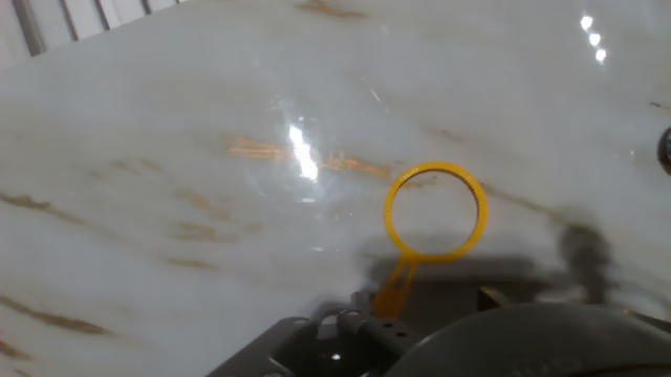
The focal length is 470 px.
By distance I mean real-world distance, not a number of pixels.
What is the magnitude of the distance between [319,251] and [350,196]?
0.038 meters

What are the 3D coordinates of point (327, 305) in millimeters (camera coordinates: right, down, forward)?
(-9, 67, 278)

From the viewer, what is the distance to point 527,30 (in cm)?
28.8

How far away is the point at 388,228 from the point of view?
280 mm

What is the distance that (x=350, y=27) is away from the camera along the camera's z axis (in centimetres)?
28.7

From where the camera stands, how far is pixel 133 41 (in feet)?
0.932

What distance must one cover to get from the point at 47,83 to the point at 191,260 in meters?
0.135

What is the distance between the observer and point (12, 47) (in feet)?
0.932

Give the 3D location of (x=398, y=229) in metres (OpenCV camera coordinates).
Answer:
(0.034, 0.023, 0.281)

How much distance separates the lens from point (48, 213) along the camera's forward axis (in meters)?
0.277

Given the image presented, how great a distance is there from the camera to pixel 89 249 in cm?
27.7

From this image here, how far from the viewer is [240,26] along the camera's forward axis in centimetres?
28.6

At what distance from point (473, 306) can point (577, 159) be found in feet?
0.352

